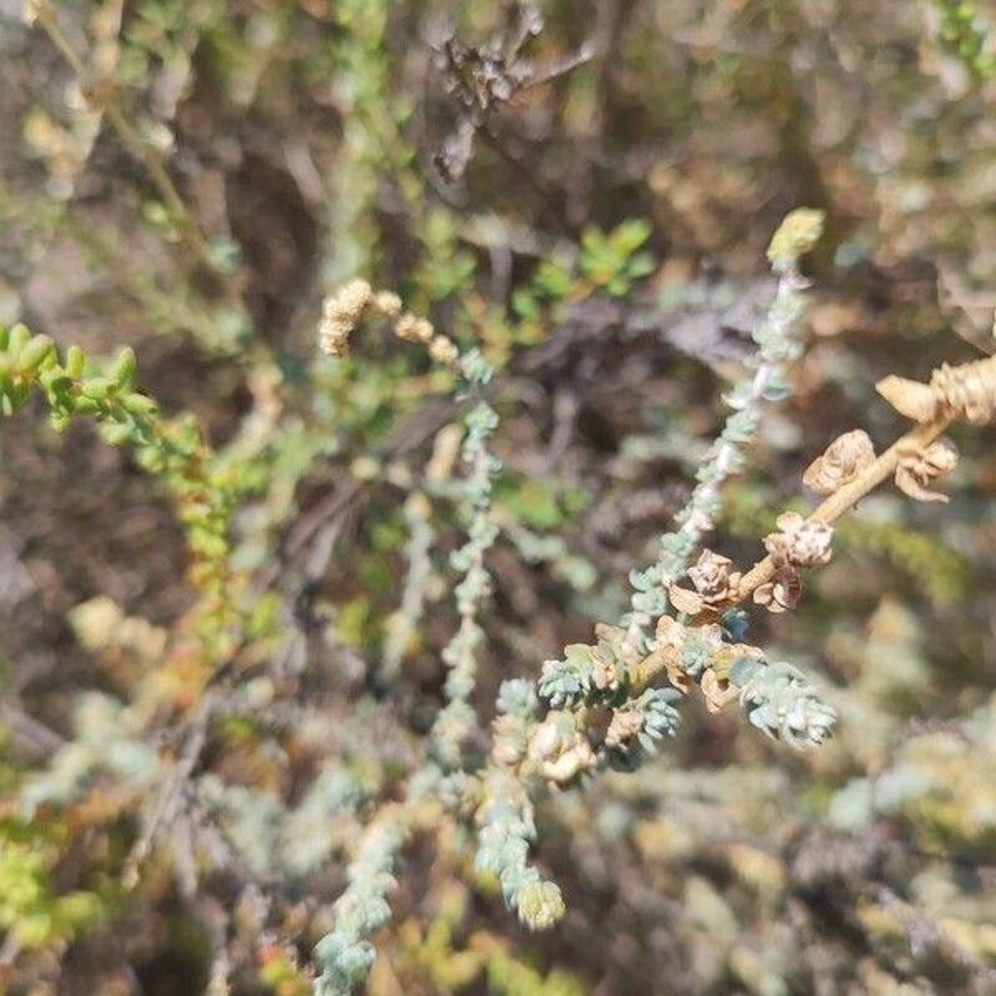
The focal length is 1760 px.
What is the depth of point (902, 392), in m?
0.131
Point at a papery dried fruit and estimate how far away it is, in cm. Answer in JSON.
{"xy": [840, 462], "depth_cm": 13.5}
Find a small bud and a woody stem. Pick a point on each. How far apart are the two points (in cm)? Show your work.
Small bud: pixel (795, 238), depth ~ 14.9 cm
Woody stem: pixel (854, 492), depth ~ 13.3 cm
Difference in the image plane ~ 2.2 cm
Depth difference = 14.9 - 13.3 = 1.6 cm
Straight-line distance = sqrt(difference in the image plane**2 + depth difference**2) = sqrt(2.2**2 + 1.6**2) = 2.7 cm
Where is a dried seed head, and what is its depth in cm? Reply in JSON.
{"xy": [342, 316], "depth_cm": 14.8}
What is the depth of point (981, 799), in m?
0.192
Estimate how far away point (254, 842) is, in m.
0.191
